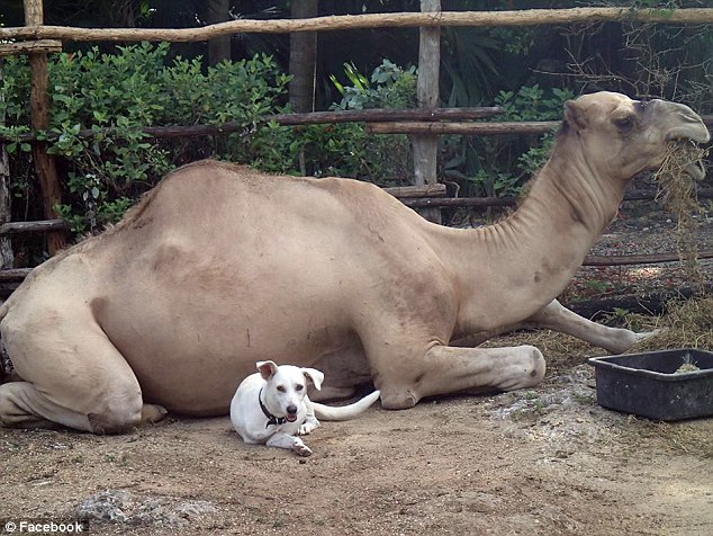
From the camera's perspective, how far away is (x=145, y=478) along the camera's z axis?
5152 mm

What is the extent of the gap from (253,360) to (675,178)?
8.51ft

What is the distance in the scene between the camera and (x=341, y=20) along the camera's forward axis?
8.55 meters

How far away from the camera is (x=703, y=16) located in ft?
29.3

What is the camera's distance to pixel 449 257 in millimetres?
6895

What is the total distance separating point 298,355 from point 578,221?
5.98ft

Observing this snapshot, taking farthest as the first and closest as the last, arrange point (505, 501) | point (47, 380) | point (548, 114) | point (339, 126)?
point (548, 114), point (339, 126), point (47, 380), point (505, 501)

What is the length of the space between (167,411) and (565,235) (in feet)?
8.17

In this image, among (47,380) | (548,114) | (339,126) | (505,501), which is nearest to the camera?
(505,501)

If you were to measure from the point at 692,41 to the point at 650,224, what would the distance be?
1779 millimetres

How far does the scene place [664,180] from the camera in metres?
6.87

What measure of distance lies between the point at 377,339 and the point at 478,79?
605 centimetres

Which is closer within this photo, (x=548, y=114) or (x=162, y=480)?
(x=162, y=480)

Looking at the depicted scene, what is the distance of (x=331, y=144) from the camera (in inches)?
350

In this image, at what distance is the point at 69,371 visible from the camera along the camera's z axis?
20.3 ft

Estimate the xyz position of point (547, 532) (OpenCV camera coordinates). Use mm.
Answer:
(695, 961, 4379)

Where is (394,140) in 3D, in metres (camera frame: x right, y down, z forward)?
(0.29, -0.99, 9.32)

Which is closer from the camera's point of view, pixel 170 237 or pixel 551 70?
pixel 170 237

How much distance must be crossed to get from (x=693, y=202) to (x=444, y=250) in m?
1.53

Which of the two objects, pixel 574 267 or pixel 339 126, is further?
pixel 339 126

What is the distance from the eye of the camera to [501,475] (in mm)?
5047

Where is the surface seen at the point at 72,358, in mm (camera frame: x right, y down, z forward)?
(-1468, 468, 6211)

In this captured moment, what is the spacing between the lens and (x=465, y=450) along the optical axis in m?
5.50
